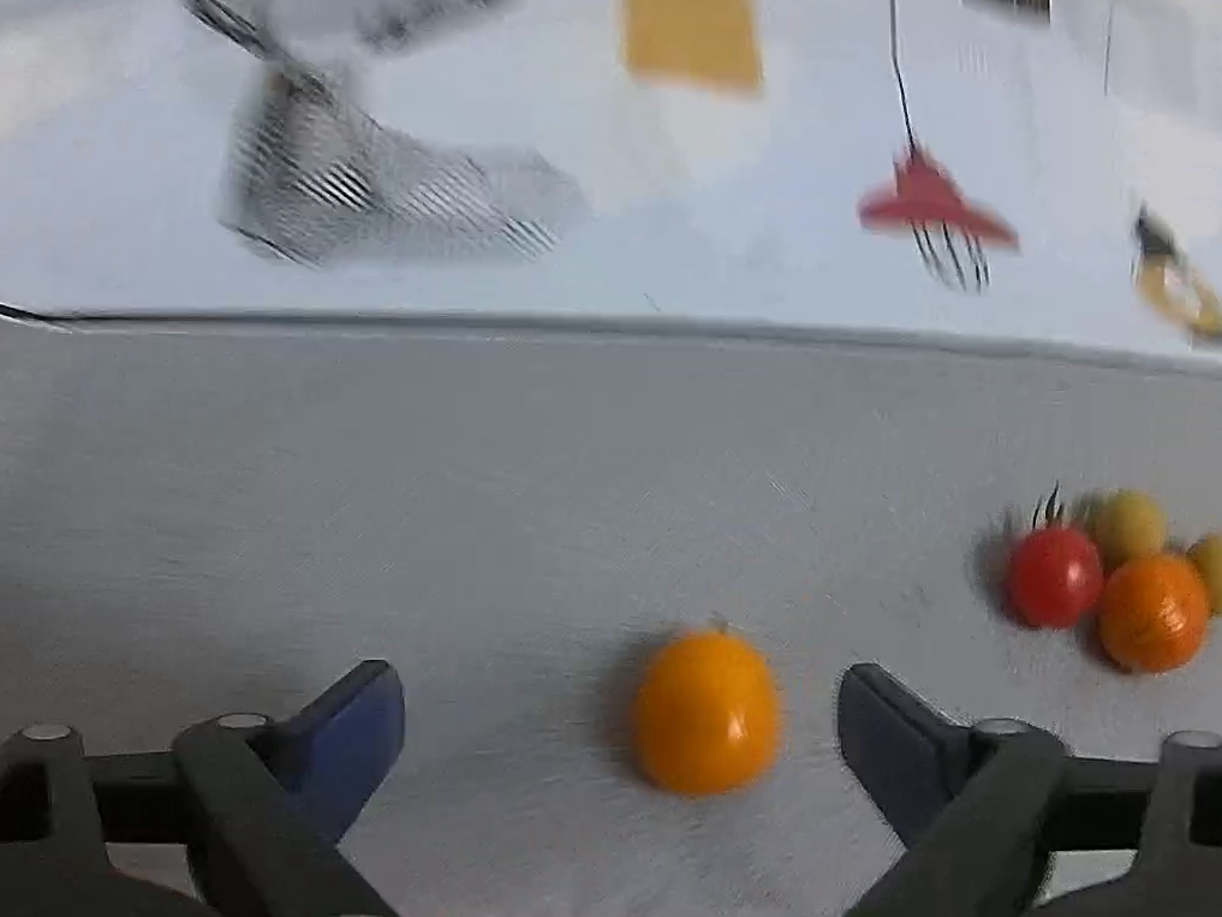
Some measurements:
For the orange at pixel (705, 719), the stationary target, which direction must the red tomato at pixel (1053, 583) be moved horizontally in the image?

Left.

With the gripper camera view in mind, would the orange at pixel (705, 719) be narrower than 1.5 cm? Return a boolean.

False

